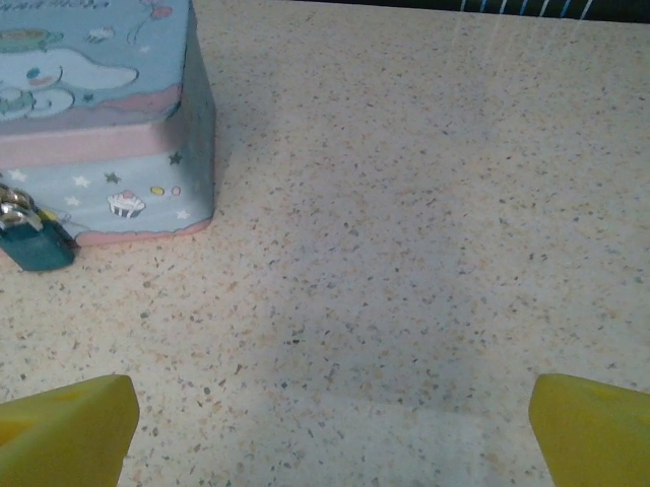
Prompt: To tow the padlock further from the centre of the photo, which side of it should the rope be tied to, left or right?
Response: left

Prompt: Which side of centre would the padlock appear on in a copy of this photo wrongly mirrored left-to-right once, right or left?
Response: right

